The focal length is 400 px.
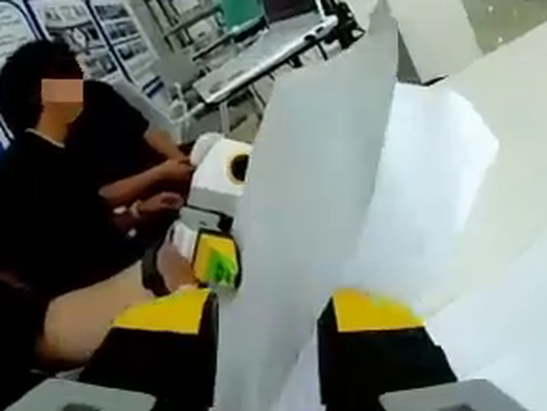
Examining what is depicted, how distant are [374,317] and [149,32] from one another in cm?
480.7

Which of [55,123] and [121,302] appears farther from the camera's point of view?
[55,123]

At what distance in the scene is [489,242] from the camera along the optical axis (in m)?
0.271

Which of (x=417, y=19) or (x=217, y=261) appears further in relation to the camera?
(x=417, y=19)

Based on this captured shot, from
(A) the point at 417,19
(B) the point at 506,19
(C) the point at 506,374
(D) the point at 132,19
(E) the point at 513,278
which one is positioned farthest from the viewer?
(D) the point at 132,19

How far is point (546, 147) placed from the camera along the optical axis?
304 millimetres

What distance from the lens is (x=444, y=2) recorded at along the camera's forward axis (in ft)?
5.279

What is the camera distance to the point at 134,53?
360.5 centimetres

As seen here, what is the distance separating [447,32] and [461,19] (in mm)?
105

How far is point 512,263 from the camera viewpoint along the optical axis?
0.243m

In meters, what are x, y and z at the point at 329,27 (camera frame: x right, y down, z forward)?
(0.094, -0.290, 0.602)

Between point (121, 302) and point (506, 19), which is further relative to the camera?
point (506, 19)

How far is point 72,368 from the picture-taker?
0.442 m

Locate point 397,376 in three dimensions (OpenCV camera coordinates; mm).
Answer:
(25, 37, 75)

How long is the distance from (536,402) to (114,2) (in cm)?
441.8

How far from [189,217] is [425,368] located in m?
0.254

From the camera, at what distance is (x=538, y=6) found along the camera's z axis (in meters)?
2.523

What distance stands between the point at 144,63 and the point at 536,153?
13.199 feet

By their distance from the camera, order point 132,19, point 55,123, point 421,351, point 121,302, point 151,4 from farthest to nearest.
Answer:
point 151,4 → point 132,19 → point 55,123 → point 121,302 → point 421,351

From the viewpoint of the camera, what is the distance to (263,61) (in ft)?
2.010

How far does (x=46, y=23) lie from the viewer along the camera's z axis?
2243 millimetres

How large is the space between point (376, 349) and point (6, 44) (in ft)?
8.193

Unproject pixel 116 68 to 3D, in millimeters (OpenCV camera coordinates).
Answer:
(-1375, -1136, 3095)
